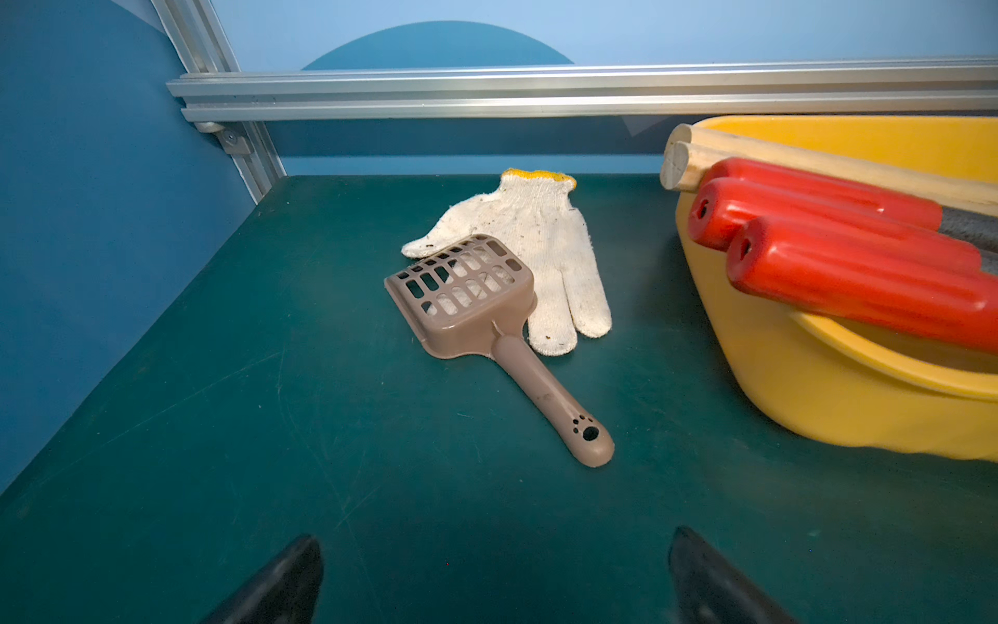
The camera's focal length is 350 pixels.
lateral gap from the gripper to the yellow box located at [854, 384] ... right 5 inches
the white glove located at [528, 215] distance from fingertips ... 10 inches
